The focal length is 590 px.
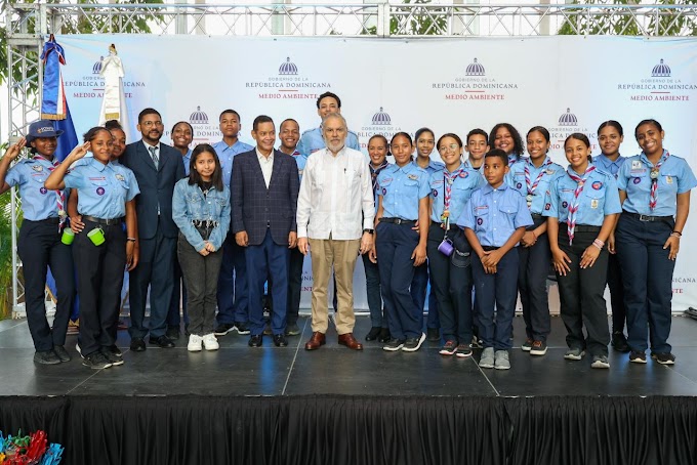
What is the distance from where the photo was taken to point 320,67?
5582 millimetres

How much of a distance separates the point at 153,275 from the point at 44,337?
0.77 metres

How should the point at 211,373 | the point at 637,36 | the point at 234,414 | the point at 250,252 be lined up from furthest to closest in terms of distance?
the point at 637,36, the point at 250,252, the point at 211,373, the point at 234,414

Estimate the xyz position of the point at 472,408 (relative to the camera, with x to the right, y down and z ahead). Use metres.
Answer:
(0.60, 0.86, 2.85)

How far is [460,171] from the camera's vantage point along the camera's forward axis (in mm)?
3875

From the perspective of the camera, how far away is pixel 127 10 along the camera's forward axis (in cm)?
546

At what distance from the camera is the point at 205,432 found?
2834mm

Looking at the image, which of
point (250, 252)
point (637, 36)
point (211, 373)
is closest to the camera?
point (211, 373)

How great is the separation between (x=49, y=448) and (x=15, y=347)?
5.55 ft

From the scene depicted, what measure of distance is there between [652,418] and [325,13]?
4.29 m

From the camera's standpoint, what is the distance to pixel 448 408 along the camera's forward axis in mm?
2842

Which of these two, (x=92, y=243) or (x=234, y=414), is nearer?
(x=234, y=414)

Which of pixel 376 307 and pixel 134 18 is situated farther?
pixel 134 18

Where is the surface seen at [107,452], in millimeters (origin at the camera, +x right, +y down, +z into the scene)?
(-1171, 1067, 2842)

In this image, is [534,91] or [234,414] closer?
[234,414]

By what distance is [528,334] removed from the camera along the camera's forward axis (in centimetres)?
407

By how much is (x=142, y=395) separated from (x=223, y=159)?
2.30 meters

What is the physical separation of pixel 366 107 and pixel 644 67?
2657mm

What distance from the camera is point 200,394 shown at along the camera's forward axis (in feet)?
9.68

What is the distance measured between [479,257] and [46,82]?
3678 mm

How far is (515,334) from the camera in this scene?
4.65 meters

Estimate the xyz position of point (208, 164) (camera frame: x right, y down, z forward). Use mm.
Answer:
(-918, -447, 3842)

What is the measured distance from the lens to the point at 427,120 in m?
5.62
